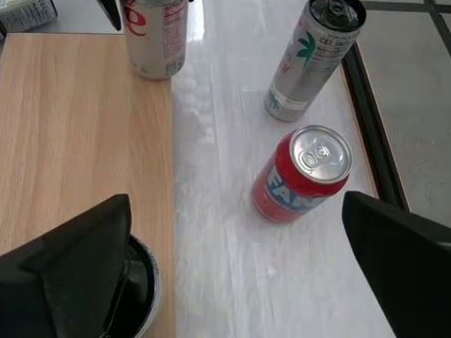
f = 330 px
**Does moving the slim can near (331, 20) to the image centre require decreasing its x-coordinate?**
Yes.

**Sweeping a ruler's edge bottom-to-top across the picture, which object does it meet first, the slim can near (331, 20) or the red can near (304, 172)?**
The red can.

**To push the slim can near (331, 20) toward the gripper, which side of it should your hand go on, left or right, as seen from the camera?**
Right.

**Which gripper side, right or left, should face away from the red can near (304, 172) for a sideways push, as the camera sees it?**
Left.

